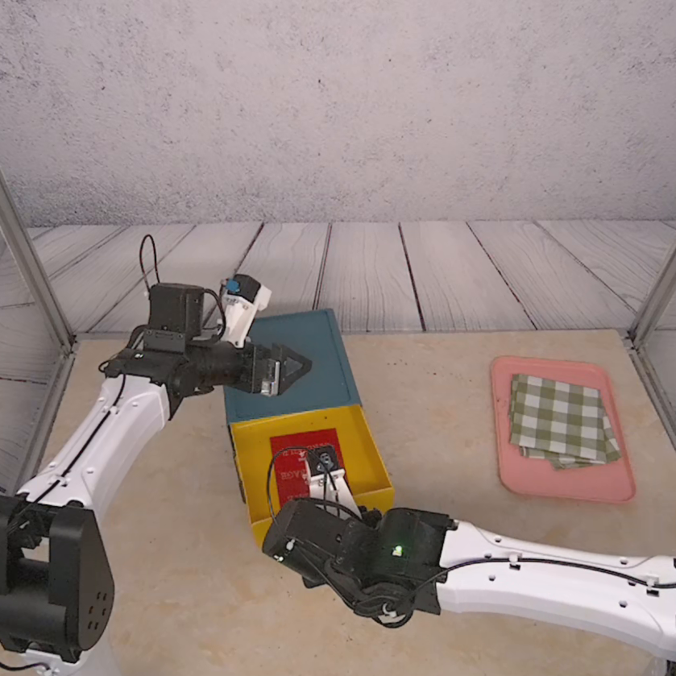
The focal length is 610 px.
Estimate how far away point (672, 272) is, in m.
1.130
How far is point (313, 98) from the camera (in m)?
0.917
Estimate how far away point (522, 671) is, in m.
0.823
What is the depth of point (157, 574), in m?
0.927
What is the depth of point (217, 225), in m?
1.087
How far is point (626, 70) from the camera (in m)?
0.888
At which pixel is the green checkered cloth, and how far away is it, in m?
(561, 424), 1.075 m
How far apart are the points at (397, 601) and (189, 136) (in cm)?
78.0
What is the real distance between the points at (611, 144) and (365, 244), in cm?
42.8
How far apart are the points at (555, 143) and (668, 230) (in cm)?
29.4
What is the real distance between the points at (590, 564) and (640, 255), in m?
0.860
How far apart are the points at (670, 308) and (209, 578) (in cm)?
99.0
